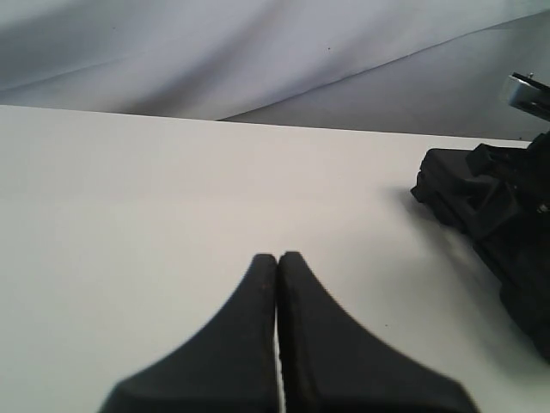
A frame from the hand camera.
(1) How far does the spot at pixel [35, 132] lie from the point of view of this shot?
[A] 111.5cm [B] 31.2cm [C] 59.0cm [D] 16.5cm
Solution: C
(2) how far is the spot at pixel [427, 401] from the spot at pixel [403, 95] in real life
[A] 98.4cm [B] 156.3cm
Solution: A
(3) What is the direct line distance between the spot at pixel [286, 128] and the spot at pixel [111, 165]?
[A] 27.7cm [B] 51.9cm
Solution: A
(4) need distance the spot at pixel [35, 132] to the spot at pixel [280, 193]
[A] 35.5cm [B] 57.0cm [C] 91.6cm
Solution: A
